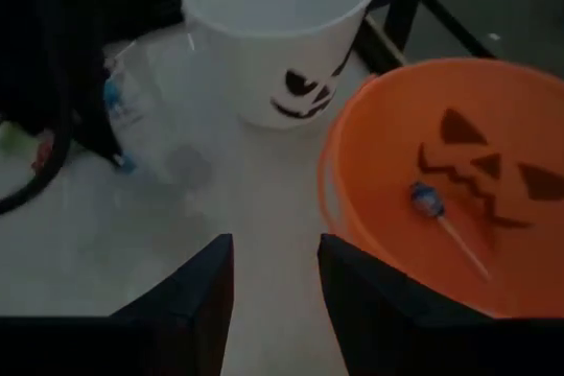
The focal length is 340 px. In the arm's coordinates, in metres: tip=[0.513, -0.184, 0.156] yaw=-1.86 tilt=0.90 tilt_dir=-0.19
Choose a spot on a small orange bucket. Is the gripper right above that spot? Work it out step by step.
Small orange bucket: at (453, 179)
Going straight down, the gripper lands at: (291, 325)
Gap right in the image ≈ 0.129 m
Gap up in the image ≈ 0.098 m
Image right, in the arm's axes = (cos(yaw), sin(yaw)) = (cos(-1.86), sin(-1.86)) = (-0.285, -0.958)
Image up, in the arm's axes = (-sin(yaw), cos(yaw)) = (0.958, -0.285)
Move = gap right × image right + gap up × image up = 0.129 × (-0.285, -0.958) + 0.098 × (0.958, -0.285) = (0.057, -0.152) m
New position = tip + move = (0.513, -0.184) + (0.057, -0.152) = (0.570, -0.336) m
Distance to move = √(0.057² + (-0.152)²) = 0.162 m
Lined up (within 0.02 m)? 0.162 ≥ 0.02, so no
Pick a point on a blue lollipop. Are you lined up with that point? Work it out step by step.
Blue lollipop: at (428, 198)
Going straight down, the gripper lands at: (291, 325)
Gap right in the image ≈ 0.111 m
Gap up in the image ≈ 0.086 m
Image right, in the arm's axes = (cos(yaw), sin(yaw)) = (cos(-1.86), sin(-1.86)) = (-0.285, -0.958)
Image up, in the arm's axes = (-sin(yaw), cos(yaw)) = (0.958, -0.285)
Move = gap right × image right + gap up × image up = 0.111 × (-0.285, -0.958) + 0.086 × (0.958, -0.285) = (0.051, -0.131) m
New position = tip + move = (0.513, -0.184) + (0.051, -0.131) = (0.564, -0.315) m
Distance to move = √(0.051² + (-0.131)²) = 0.141 m
Lined up (within 0.02 m)? 0.141 ≥ 0.02, so no
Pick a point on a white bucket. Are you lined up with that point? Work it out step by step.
White bucket: at (275, 52)
Going straight down, the gripper lands at: (291, 325)
Gap right in the image ≈ 0.002 m
Gap up in the image ≈ 0.159 m
Image right, in the arm's axes = (cos(yaw), sin(yaw)) = (cos(-1.86), sin(-1.86)) = (-0.285, -0.958)
Image up, in the arm's axes = (-sin(yaw), cos(yaw)) = (0.958, -0.285)
Move = gap right × image right + gap up × image up = 0.002 × (-0.285, -0.958) + 0.159 × (0.958, -0.285) = (0.152, -0.047) m
New position = tip + move = (0.513, -0.184) + (0.152, -0.047) = (0.665, -0.231) m
Distance to move = √(0.152² + (-0.047)²) = 0.159 m
Lined up (within 0.02 m)? 0.159 ≥ 0.02, so no
